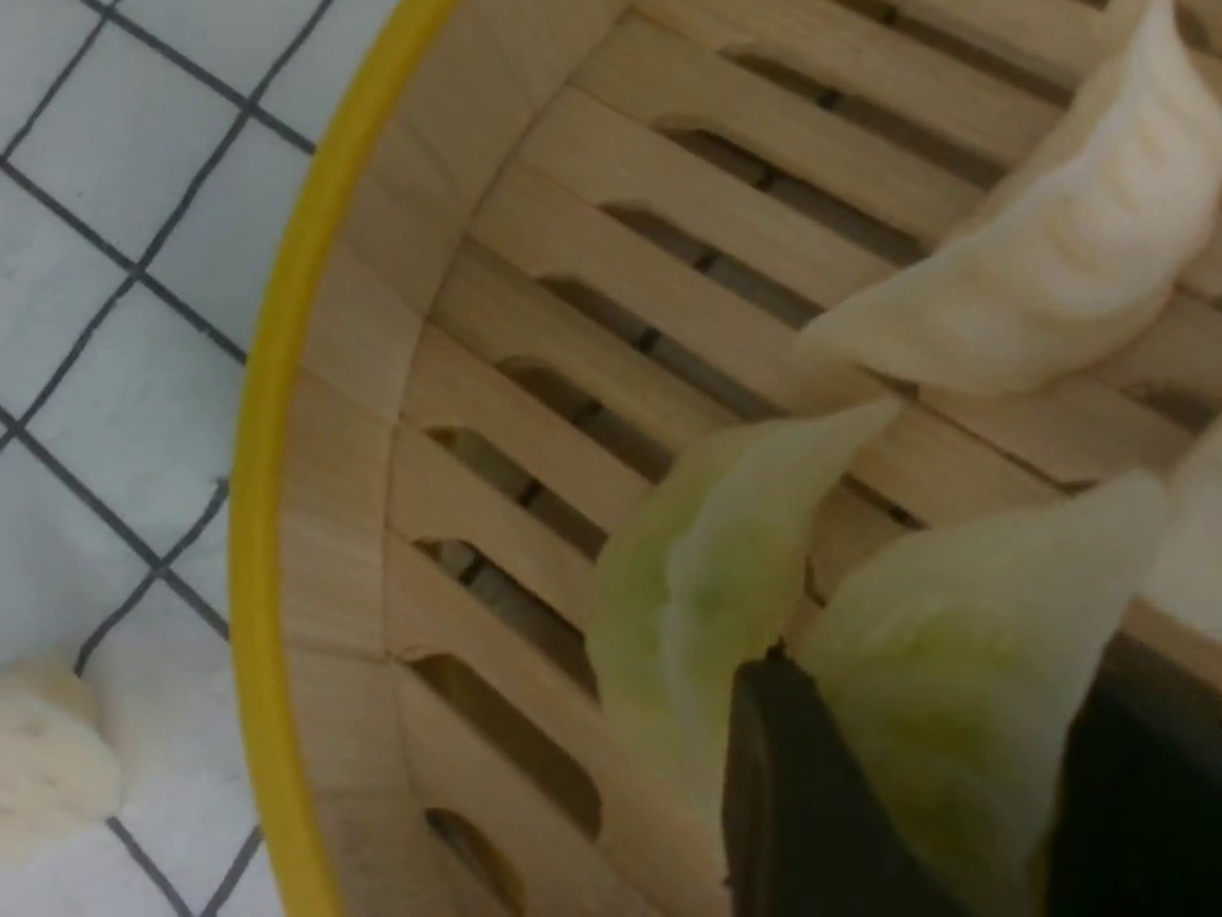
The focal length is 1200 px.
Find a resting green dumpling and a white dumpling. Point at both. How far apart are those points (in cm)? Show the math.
Resting green dumpling: at (699, 586), depth ≈ 14.1 cm
White dumpling: at (1043, 269), depth ≈ 13.5 cm
Gap in the image plane ≈ 5.2 cm
Depth gap = 14.1 − 13.5 = 0.6 cm
Total distance = √(gap in the image plane² + depth gap²) = √(5.2² + 0.6²) = 5.2 cm
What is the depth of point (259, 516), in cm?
14.1
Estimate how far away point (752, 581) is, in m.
0.142
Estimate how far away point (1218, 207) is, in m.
0.146
